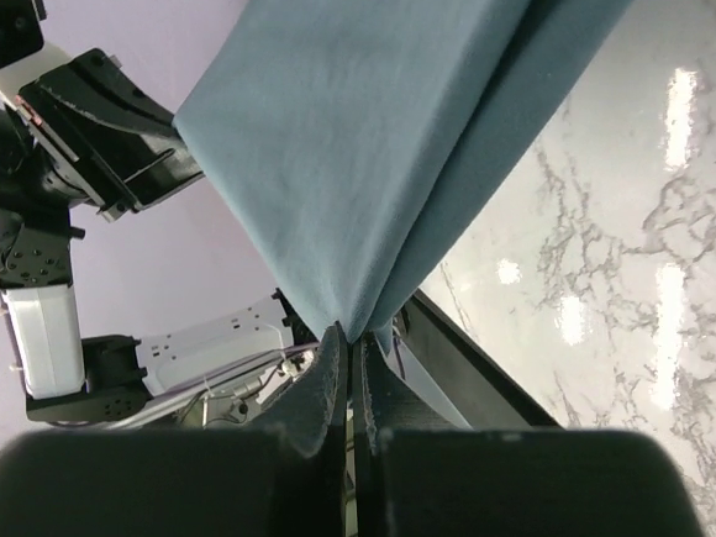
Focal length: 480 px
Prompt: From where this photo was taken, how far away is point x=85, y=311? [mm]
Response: It's roughly 873 millimeters from the lens.

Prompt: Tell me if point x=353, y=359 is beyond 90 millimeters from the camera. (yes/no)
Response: Yes.

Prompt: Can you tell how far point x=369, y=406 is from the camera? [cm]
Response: Around 8.6 centimeters.

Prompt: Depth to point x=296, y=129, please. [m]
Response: The camera is 0.207 meters from point x=296, y=129.

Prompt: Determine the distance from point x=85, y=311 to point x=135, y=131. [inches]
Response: ~26.9 inches

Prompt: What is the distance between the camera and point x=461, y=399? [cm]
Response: I'd estimate 55.3 centimeters.

